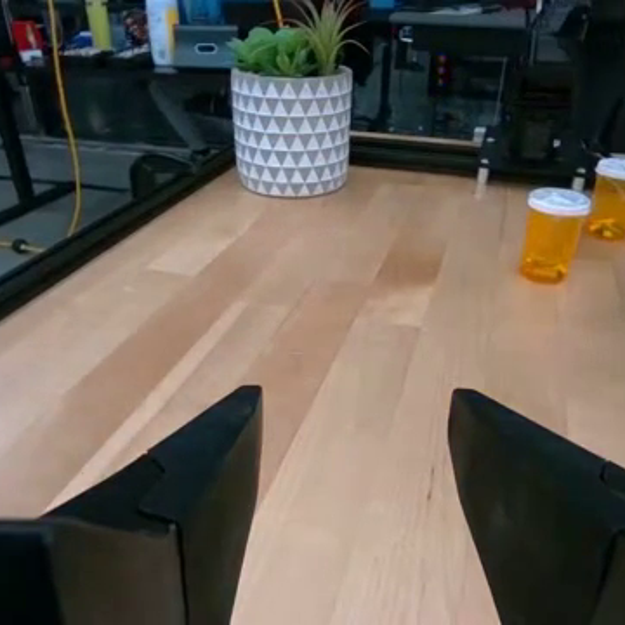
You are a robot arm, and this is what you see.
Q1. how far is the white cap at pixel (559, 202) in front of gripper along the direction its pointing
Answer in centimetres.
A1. 34.6

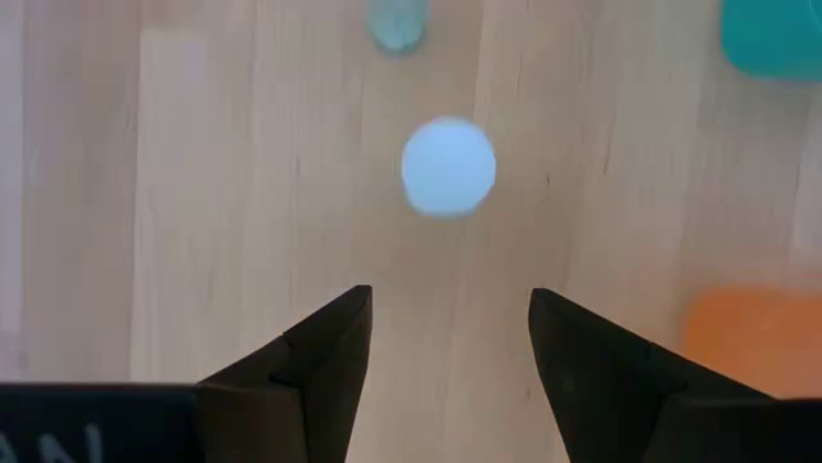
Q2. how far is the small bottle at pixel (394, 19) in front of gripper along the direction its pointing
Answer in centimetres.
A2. 9.3

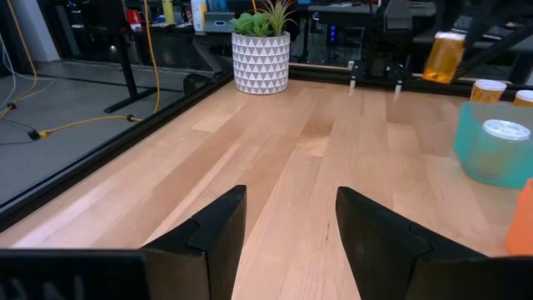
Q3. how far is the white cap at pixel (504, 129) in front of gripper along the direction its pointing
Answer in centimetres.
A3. 21.5

